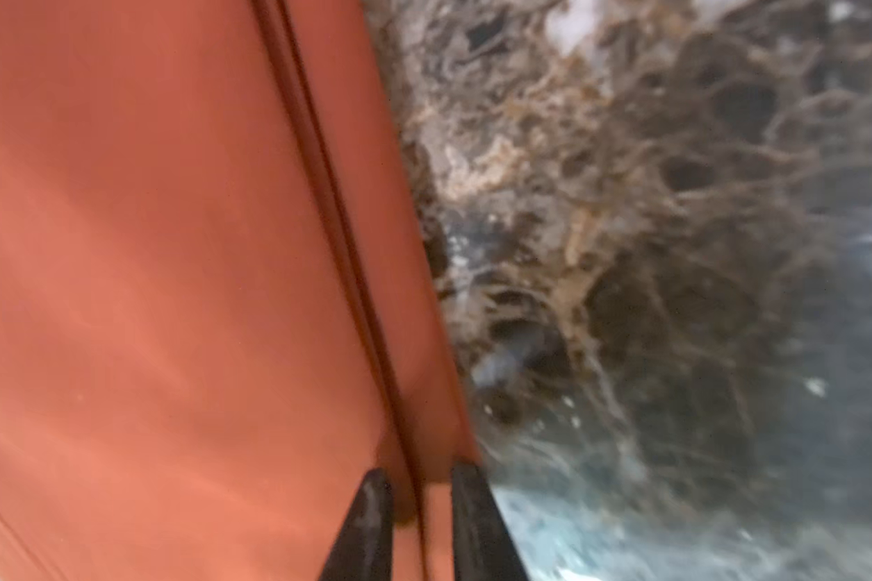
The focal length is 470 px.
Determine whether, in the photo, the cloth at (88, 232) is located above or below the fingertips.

above

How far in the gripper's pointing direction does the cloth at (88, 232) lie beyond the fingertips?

1.1 in

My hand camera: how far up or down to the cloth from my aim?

up 1.6 in

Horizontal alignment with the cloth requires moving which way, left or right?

left

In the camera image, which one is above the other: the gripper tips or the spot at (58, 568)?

the gripper tips

